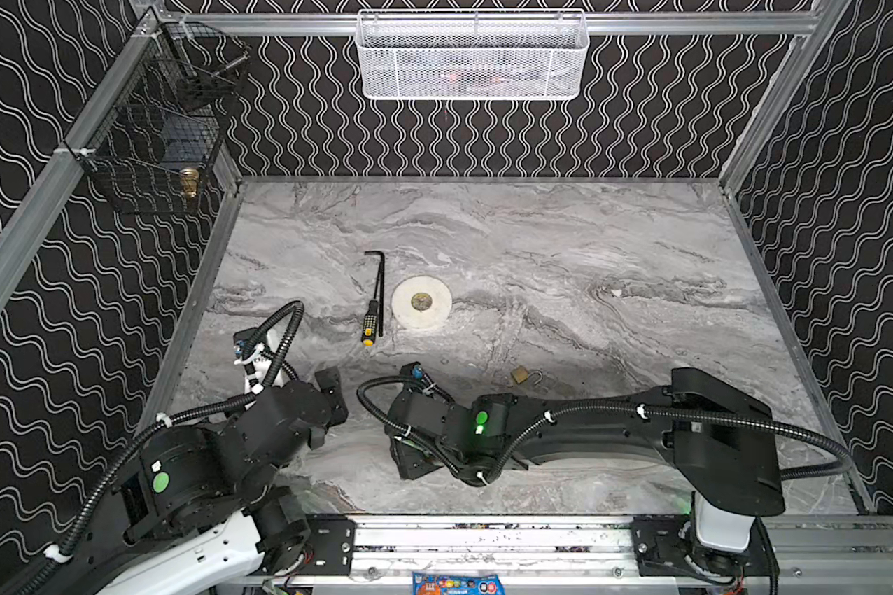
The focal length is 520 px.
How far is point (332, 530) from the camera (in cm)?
76.9
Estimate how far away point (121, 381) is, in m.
0.866
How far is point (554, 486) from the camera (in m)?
0.815
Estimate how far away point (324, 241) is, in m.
1.113
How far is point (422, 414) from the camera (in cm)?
60.6
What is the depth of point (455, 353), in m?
0.953
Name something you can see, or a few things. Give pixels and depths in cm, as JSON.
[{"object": "aluminium base rail", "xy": [407, 545], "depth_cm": 77.1}]
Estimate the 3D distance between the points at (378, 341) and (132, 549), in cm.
55.0
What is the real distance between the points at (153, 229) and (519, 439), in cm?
77.7
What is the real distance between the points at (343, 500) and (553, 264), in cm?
58.2
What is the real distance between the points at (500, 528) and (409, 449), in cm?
28.0
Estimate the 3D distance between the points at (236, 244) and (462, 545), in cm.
72.8
